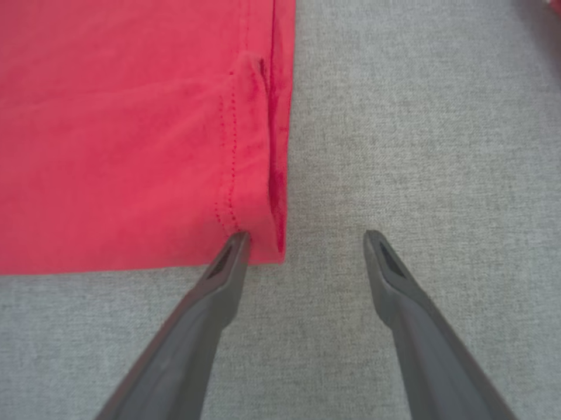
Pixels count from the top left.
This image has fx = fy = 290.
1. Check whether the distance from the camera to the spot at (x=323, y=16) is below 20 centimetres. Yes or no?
Yes
